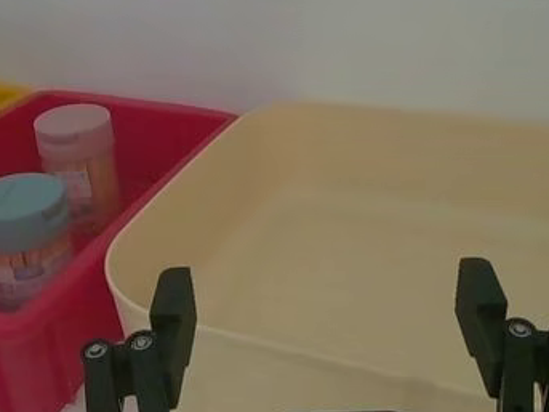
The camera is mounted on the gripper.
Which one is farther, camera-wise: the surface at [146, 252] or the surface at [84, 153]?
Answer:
the surface at [84, 153]
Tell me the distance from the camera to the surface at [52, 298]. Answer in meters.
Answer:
0.289 m
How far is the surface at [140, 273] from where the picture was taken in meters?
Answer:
0.328 m
